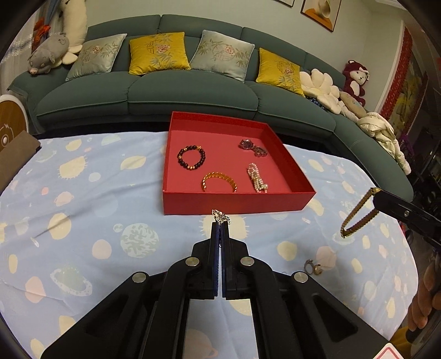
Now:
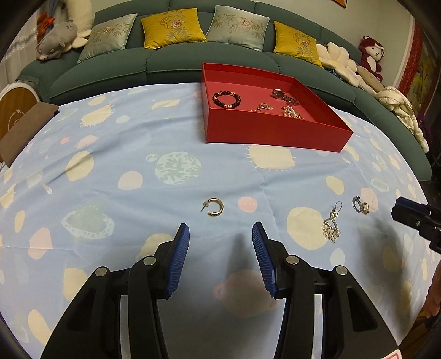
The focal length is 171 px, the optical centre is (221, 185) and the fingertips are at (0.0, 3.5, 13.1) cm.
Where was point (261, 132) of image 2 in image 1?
[214, 206]
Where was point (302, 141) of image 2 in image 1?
[259, 207]
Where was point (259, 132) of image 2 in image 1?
[212, 207]
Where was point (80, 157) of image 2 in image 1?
[59, 219]
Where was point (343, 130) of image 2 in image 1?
[303, 193]
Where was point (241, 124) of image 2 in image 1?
[193, 203]
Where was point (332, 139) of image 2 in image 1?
[292, 201]
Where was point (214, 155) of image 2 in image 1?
[170, 228]
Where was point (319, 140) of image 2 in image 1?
[277, 204]
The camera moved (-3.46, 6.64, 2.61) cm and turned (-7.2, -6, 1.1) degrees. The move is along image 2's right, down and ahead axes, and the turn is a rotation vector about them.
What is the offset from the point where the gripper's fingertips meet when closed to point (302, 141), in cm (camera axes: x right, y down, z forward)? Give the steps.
Same point in image 1: (259, 207)
Lens distortion: too large to triangulate
Depth ≈ 22.3 cm
Right of the camera ≈ 11.8 cm
Down from the camera ≈ -6.5 cm
From the fingertips = (right, down, depth) - fingertips = (11.8, -6.5, 22.3) - (0.0, 3.5, 13.1) = (11.8, -10.0, 9.2) cm
Between the fingers? no
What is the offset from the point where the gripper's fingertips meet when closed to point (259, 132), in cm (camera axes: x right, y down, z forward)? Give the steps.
Same point in image 1: (212, 207)
Lens distortion: small
Corrected for the turn = (212, 207) rotated by (7.2, 6, -1.1) degrees = (230, 185)
Disparity in y = 185 - 132 = 53 px
Pixels from centre = 185 - 185 = 0 px
Depth = (focal length * move down - pixels from centre * move ahead) / disparity = (171 * 6.64 - 0 * 2.61) / 53 = (1135.44 - 0) / 53 = 1135.44 / 53 = 21.4 cm
Right of the camera ≈ 5.0 cm
Down from the camera ≈ -7.0 cm
From the fingertips = (right, down, depth) - fingertips = (5.0, -7.0, 21.4) - (0.0, 3.5, 13.1) = (5.0, -10.5, 8.3) cm
Between the fingers? no
